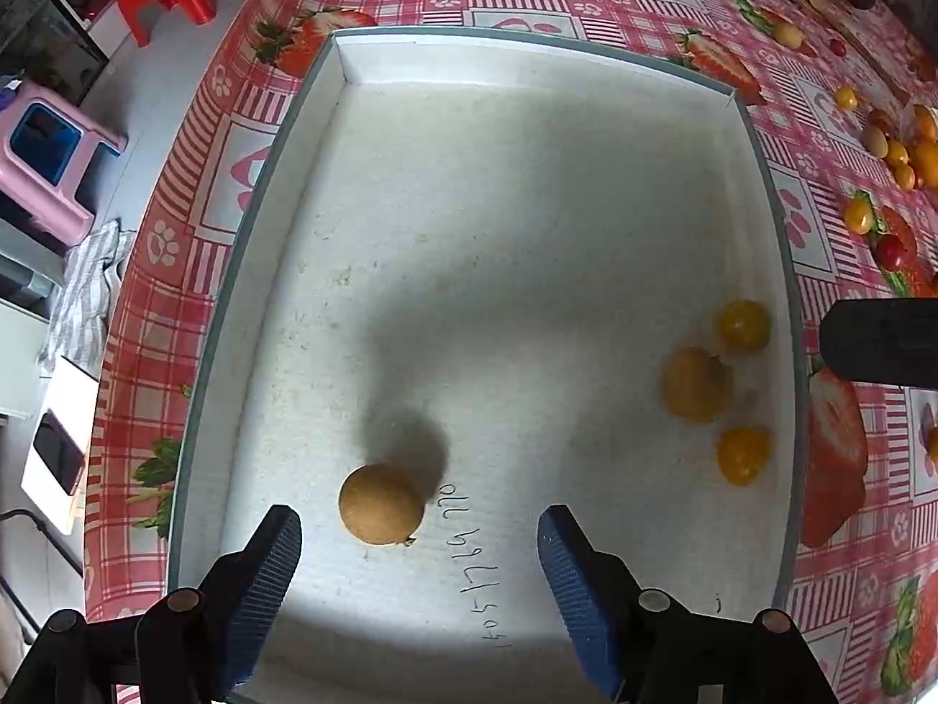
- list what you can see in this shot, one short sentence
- A white tray with round fruit-like items, a strawberry-print tablecloth, more small fruit on the cloth, a pink stool, a red plastic item on the floor and black gripper parts.
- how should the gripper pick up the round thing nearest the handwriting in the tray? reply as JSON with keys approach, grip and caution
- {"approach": "come down from above with the jaws open either side of it", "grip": "close slowly around its middle with light force", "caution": "it's round and may roll, and squeezing hard could bruise it"}
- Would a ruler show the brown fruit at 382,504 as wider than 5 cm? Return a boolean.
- False
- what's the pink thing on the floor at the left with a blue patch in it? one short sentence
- It looks like a pink plastic stool with a blue top.
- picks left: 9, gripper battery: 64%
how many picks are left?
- 9 picks
